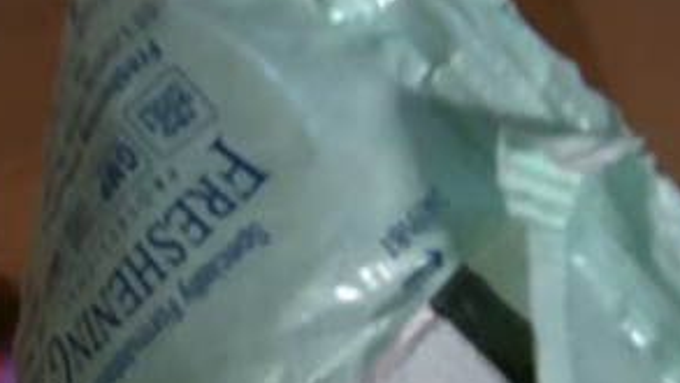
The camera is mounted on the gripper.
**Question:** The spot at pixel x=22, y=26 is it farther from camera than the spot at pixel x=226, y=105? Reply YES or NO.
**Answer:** YES.

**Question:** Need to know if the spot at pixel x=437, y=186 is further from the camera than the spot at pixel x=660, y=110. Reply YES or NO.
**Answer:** NO.

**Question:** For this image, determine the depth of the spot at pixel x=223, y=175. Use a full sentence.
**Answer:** As far as I can tell, the spot at pixel x=223, y=175 is 0.061 meters from the camera.

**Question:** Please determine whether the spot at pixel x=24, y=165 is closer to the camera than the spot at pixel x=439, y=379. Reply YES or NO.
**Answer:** NO.

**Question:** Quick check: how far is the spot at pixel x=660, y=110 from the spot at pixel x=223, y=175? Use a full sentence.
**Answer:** The actual distance between the spot at pixel x=660, y=110 and the spot at pixel x=223, y=175 is close to 0.807 meters.

